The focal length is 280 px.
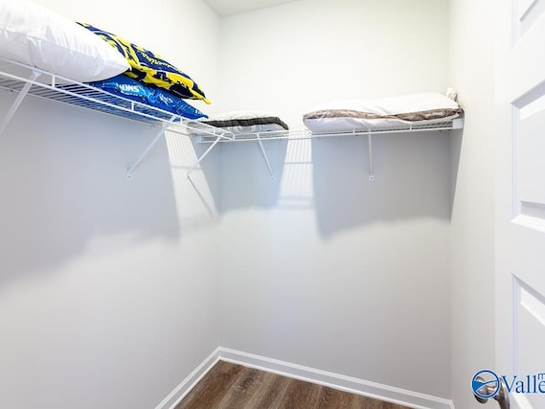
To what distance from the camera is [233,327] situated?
2184mm

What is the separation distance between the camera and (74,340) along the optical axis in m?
1.19

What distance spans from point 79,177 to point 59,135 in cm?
18

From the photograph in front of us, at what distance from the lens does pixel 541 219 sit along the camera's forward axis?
498 millimetres

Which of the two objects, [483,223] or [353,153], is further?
[353,153]

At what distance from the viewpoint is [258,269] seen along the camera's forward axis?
6.90 feet

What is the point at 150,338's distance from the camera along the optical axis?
1.58 m

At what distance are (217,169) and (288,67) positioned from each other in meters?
0.90

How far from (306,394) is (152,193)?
159 cm

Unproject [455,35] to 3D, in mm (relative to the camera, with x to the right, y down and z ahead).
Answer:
(948, -872, 1446)

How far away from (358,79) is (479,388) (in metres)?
1.70

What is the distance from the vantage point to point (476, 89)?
44.1 inches

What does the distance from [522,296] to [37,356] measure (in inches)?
60.0

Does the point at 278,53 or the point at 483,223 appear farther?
the point at 278,53

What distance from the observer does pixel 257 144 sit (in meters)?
2.08

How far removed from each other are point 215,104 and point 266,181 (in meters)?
0.72

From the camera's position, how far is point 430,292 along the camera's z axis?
1.68 metres

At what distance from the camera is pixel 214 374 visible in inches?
79.4

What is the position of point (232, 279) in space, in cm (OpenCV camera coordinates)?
(-31, 58, 218)

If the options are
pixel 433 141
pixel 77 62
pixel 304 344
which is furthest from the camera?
pixel 304 344

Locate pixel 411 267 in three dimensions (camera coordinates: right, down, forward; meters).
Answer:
(0.86, 0.39, 1.72)

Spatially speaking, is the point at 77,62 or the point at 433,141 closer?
the point at 77,62

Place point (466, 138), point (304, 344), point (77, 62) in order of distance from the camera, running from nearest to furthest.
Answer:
point (77, 62) → point (466, 138) → point (304, 344)
